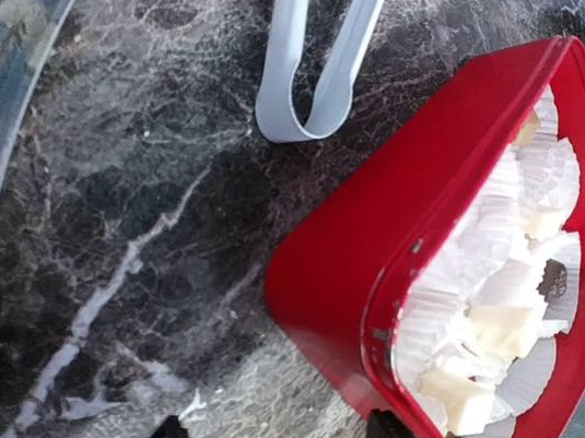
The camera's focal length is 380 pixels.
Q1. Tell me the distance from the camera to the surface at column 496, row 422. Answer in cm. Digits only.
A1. 17.1

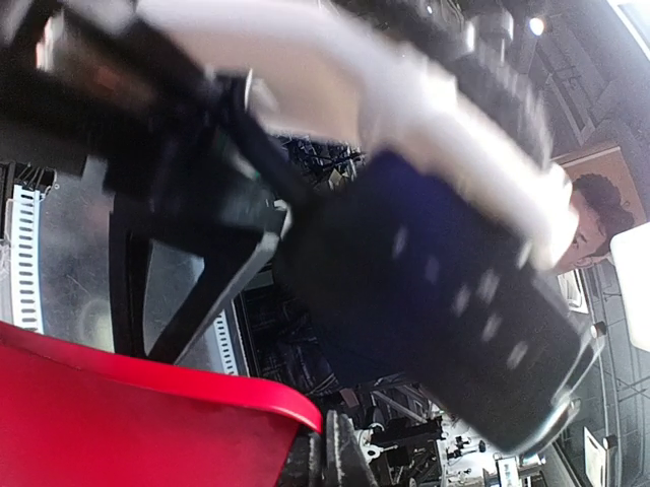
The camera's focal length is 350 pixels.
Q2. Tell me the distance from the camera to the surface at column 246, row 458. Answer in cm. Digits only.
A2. 9.2

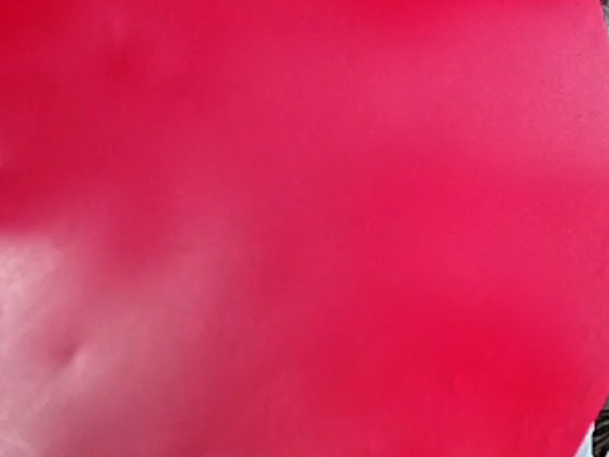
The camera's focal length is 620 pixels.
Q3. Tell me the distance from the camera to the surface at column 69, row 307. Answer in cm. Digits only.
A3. 5.7

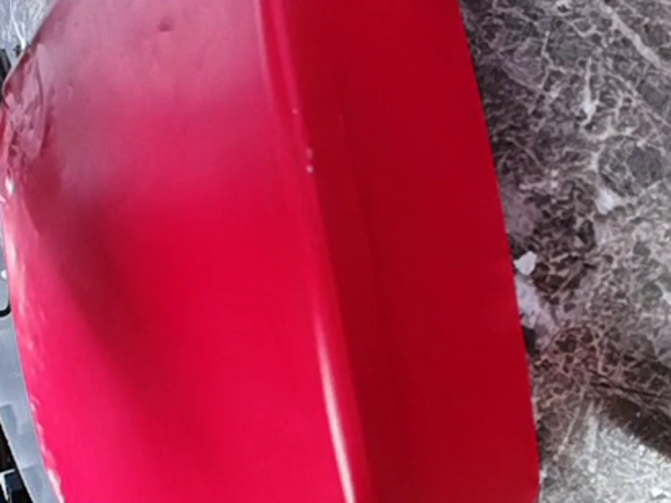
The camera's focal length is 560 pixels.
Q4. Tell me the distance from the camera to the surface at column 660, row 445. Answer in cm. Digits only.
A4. 10.4

